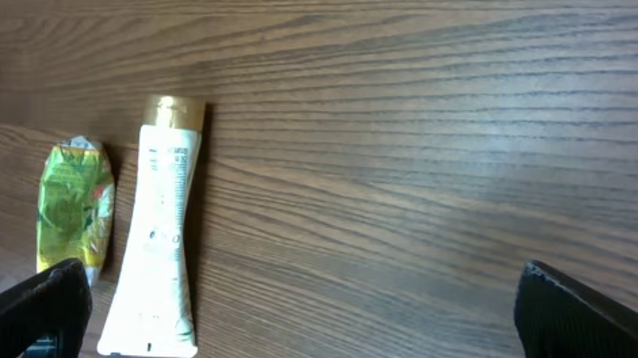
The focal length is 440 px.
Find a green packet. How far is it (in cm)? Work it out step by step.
Location: (77, 183)
Opposite edges: (37, 205), (113, 212)
Span in pixels = √((113 − 37)² + (212 − 205)²) = 76 px
Actual span ≈ 6.4 cm
Depth = focal length × actual span / span in pixels = 440 × 6.4 / 76 = 37.1 cm
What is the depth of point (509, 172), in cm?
27.1
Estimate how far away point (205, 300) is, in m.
0.36
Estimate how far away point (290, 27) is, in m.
0.35
